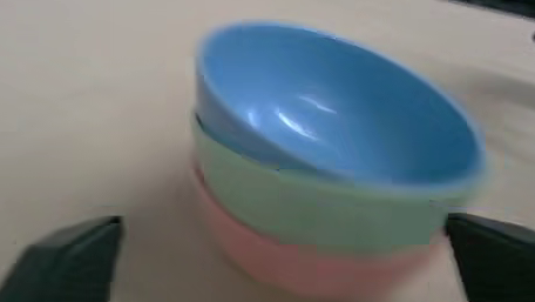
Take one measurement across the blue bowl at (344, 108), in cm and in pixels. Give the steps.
Actual span ≈ 12.1 cm
Edges: (199, 79), (480, 136)
Span in pixels = √((480 − 199)² + (136 − 79)²) = 287 px
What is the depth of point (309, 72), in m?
0.24
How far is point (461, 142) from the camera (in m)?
0.20
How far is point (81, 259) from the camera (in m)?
0.08
